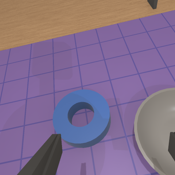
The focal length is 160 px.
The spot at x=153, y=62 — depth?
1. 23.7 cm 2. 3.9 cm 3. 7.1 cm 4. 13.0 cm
1
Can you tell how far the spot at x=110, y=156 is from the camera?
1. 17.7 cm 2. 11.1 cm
1
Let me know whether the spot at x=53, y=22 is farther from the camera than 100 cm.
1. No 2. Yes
2
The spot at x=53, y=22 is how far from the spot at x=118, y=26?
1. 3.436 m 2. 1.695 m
2
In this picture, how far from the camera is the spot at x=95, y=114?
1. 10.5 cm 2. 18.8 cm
2
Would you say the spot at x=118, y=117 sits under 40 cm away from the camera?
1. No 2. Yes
2
